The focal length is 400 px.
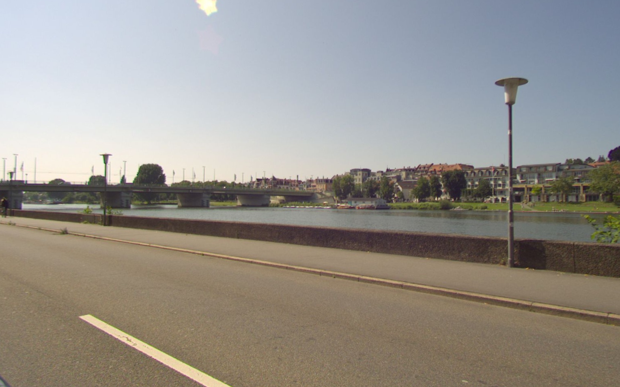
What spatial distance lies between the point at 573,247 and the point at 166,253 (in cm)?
1036

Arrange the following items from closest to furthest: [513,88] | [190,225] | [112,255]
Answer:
1. [513,88]
2. [112,255]
3. [190,225]

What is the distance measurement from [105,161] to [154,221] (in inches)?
252

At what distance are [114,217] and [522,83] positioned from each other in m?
25.6

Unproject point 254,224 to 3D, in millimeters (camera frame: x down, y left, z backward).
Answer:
(1075, 1955, -14382)

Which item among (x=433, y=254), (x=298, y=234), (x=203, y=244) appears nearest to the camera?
(x=433, y=254)

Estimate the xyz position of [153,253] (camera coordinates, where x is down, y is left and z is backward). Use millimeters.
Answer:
(1709, 4561, -11932)

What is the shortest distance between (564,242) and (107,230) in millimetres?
19803

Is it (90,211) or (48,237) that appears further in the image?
(90,211)

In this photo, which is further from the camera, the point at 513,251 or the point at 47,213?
the point at 47,213

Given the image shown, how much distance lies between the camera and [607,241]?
8.17 meters

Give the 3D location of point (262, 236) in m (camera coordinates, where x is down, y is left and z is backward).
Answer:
(1.43, 1.63, -14.01)

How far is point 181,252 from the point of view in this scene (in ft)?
39.7

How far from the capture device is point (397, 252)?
1053 centimetres

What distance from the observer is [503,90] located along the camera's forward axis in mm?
8551

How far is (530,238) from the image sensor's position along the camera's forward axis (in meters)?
8.71

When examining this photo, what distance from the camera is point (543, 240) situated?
8213 millimetres

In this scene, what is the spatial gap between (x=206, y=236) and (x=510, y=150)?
38.5ft

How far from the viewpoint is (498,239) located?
352 inches

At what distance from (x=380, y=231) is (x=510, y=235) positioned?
3.47 metres

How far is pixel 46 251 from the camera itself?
481 inches

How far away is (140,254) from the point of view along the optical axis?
38.8ft

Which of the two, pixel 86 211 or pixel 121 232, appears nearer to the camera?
pixel 121 232
